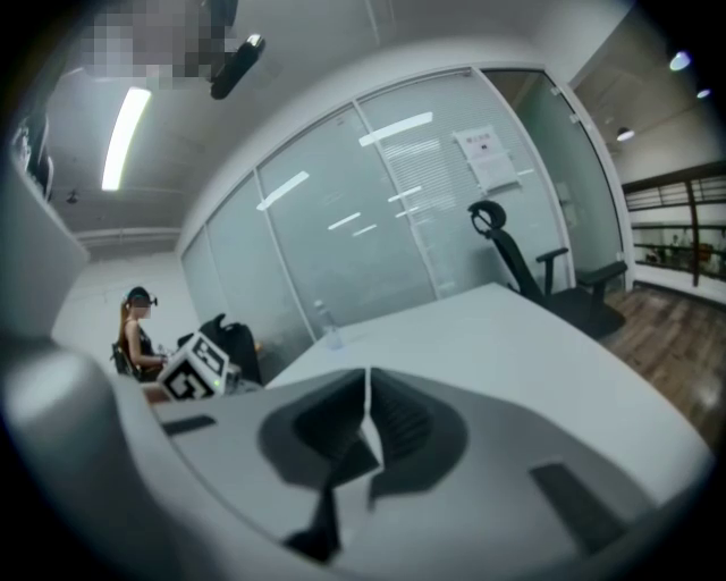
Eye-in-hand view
**Question:** which one closer to camera, the spot at column 428, row 202 or the spot at column 444, row 323?
**Answer:** spot at column 444, row 323

**Question:** In three-dimensional space, how far apart are the spot at column 298, row 375 and the spot at column 444, row 323 (inches)? Digits only.
**Answer:** 23.2

**Question:** Is the spot at column 445, row 325 farther from the camera than the spot at column 272, row 234, or is it the other way around?
**Answer:** spot at column 272, row 234

**Question:** Find the depth of the spot at column 504, row 288. Give it in inches. Digits only.
**Answer:** 25.0

**Question:** What's the depth to the spot at column 462, row 242 (inches)? Digits only.
**Answer:** 40.4

**Question:** Along the viewing direction, how far away is the spot at column 298, row 375 (inches)? Digits only.
**Answer:** 23.8

**Question:** How far are the spot at column 504, row 288 and the spot at column 462, row 242 from each other (inches)? Digits only.
**Answer:** 19.5

**Question:** Calculate the distance from the spot at column 445, row 325 to the spot at column 272, row 234. Give it in inches. Digits only.
**Answer:** 59.0

